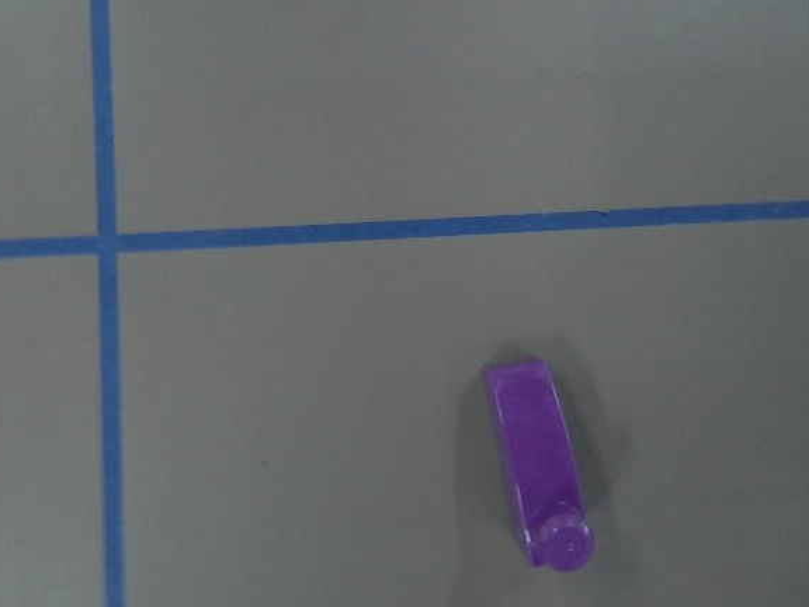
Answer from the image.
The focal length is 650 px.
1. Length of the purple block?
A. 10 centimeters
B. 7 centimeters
A. 10 centimeters
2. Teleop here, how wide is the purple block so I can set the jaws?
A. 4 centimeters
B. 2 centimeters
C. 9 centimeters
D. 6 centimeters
A. 4 centimeters
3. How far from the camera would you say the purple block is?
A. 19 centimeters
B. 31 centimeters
B. 31 centimeters
